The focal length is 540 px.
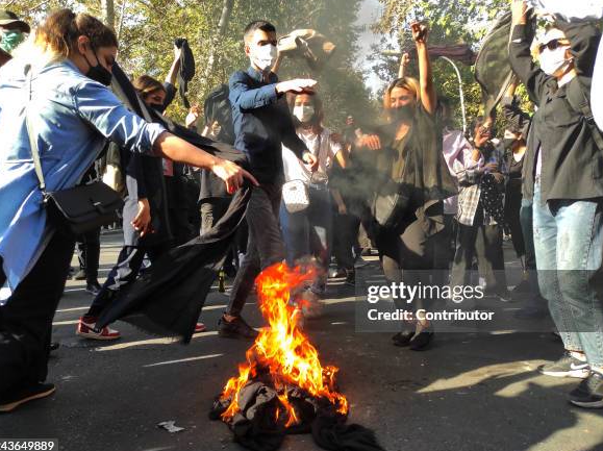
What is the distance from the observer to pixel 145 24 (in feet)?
62.3

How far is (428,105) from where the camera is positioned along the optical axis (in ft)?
13.7

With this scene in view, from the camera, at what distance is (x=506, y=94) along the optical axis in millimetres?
4778

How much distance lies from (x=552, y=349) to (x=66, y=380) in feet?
11.8

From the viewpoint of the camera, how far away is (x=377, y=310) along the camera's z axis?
17.9 feet

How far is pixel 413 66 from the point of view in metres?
4.82

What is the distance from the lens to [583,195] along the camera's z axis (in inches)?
128

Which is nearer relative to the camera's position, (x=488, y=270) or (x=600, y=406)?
(x=600, y=406)

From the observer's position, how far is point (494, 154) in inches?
259

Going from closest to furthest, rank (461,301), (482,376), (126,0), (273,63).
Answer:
(482,376), (273,63), (461,301), (126,0)

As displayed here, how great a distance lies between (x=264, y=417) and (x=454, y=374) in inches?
60.7

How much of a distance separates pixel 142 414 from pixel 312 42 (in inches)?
136

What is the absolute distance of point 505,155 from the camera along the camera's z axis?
22.6ft

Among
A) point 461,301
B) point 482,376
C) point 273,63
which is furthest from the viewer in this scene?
point 461,301

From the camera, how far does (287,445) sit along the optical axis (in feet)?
8.71

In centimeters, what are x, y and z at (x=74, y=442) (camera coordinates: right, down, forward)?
(-115, 109, 270)

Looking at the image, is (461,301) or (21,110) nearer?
(21,110)

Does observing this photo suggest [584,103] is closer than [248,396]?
No

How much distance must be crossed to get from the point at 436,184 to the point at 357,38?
6.24ft

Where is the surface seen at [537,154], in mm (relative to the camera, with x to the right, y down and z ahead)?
(1677, -502, 3803)

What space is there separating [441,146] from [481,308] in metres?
2.30

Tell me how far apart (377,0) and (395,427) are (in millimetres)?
3855

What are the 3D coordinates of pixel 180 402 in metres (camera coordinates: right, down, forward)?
(-0.72, 1.05, 3.18)
